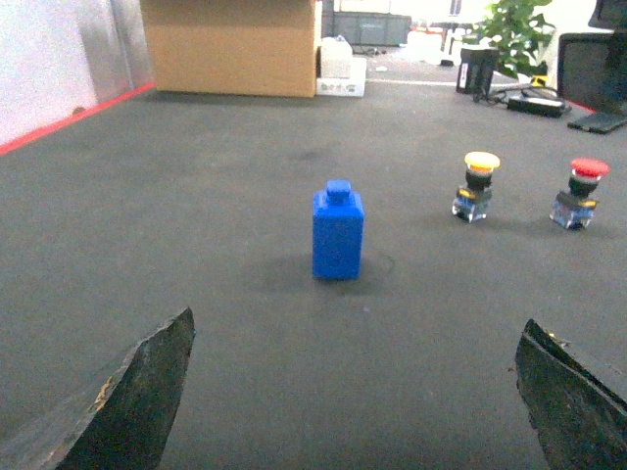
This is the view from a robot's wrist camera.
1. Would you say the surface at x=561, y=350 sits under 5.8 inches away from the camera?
yep
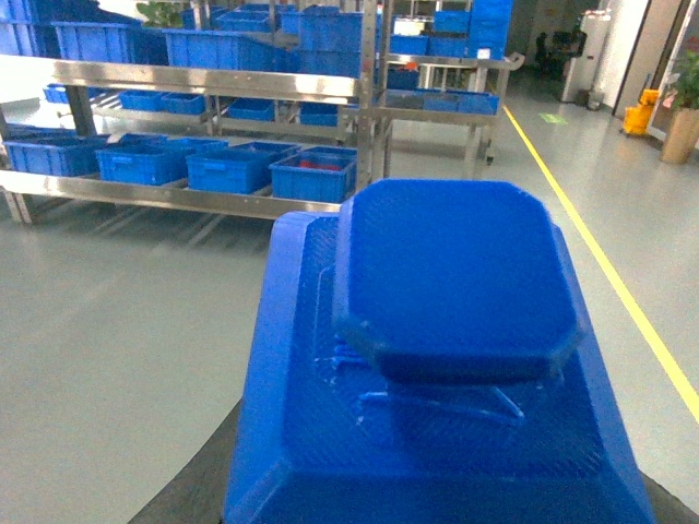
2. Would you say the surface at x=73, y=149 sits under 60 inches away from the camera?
nope
